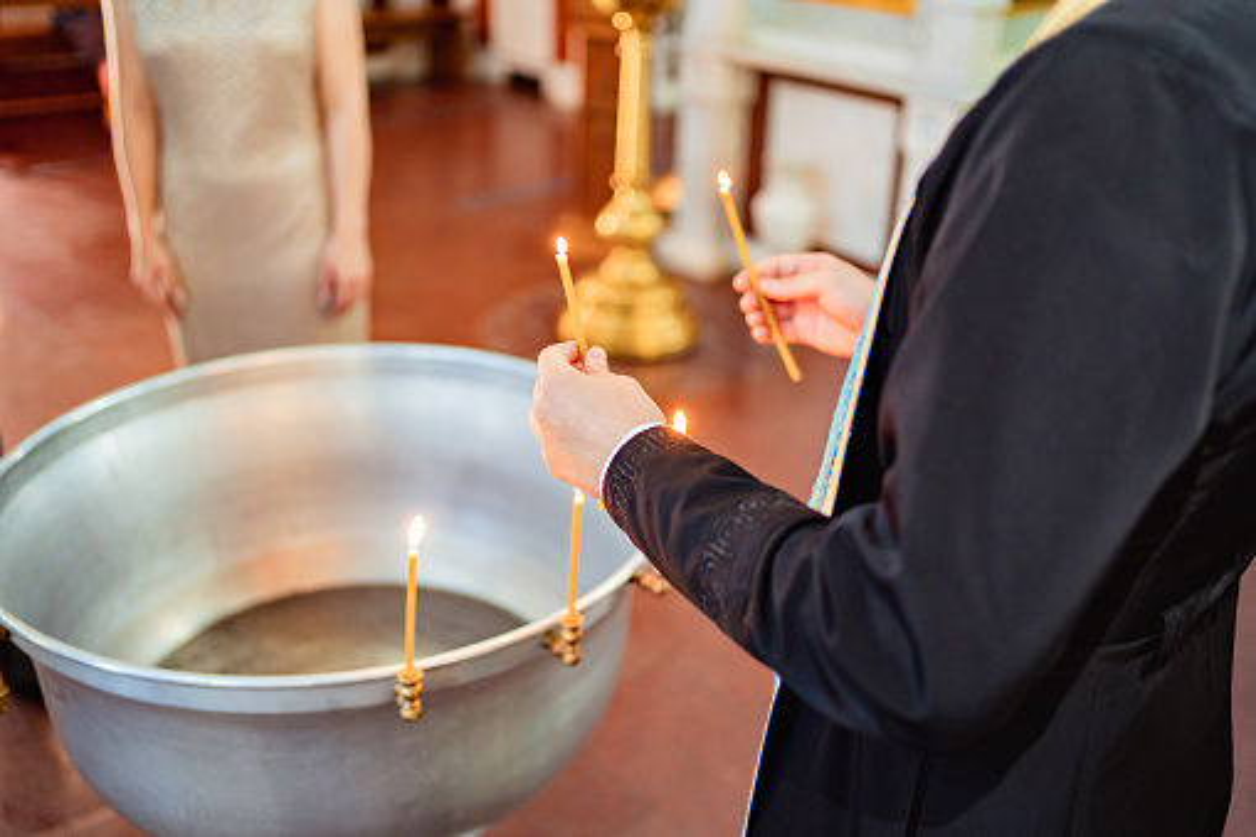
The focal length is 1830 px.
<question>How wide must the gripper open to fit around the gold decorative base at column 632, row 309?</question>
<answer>Roughly 0.8 feet.</answer>
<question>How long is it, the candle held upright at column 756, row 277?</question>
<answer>Roughly 0.5 feet.</answer>
